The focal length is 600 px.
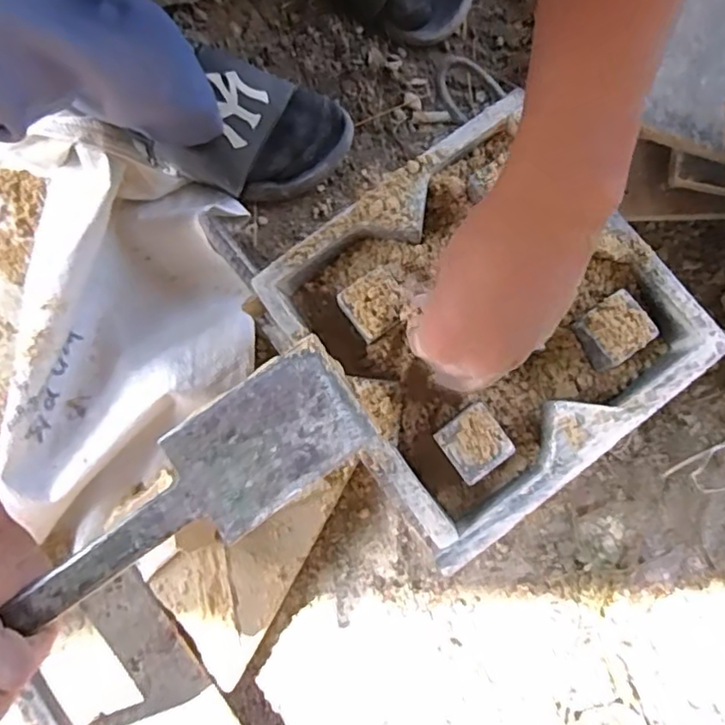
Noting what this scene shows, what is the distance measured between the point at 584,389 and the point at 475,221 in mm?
182

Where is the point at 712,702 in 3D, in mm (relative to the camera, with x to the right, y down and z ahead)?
(279, 263, 488)

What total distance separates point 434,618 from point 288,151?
411 mm

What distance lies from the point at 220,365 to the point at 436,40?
14.41 inches

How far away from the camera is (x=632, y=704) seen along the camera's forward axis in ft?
1.609

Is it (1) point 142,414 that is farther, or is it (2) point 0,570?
(1) point 142,414

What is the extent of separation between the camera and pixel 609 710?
1.610 feet

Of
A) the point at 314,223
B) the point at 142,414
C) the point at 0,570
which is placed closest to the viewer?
the point at 0,570

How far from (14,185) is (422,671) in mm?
550

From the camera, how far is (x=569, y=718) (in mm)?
494

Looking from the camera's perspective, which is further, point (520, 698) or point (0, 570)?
point (520, 698)

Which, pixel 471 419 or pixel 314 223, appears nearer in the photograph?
pixel 471 419

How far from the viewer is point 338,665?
20.24 inches

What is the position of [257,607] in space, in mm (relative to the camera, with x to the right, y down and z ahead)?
(-78, 184, 499)

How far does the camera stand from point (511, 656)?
1.650 feet

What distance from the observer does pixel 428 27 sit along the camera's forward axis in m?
0.533

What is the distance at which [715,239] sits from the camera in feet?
1.659

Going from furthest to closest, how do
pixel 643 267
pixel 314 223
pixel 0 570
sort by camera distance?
pixel 314 223 → pixel 643 267 → pixel 0 570

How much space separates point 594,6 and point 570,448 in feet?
0.828

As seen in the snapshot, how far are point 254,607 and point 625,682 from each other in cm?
29.7

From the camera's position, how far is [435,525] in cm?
38.4

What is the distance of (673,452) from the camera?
50.2 centimetres

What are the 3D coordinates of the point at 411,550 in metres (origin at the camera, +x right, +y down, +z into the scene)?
(0.044, 0.149, 0.515)
